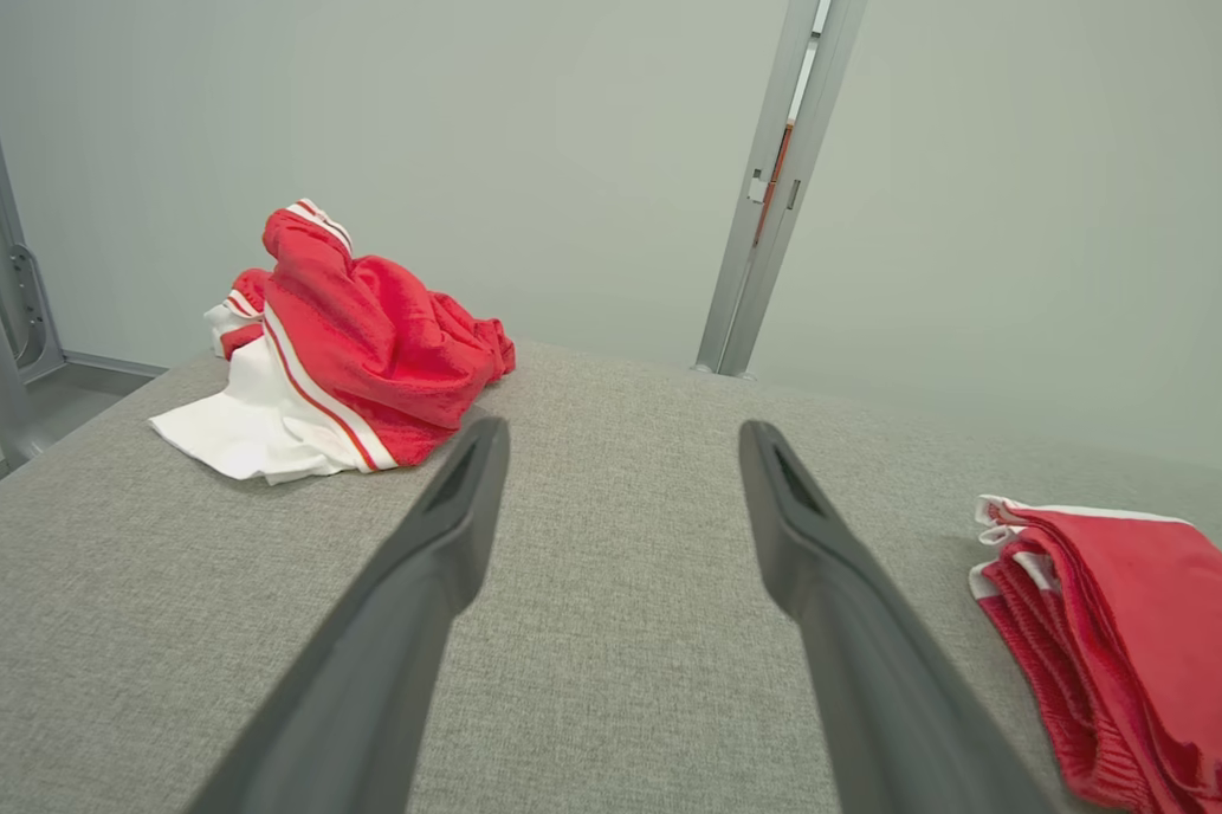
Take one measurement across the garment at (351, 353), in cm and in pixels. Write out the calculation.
True size ≈ 14.4 cm
Endpoints: (270, 482), (404, 270)
Size in the image = √((404 − 270)² + (482 − 270)²) = 251 px
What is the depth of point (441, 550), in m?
0.08
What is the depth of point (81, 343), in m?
0.86
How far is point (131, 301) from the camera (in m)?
0.82
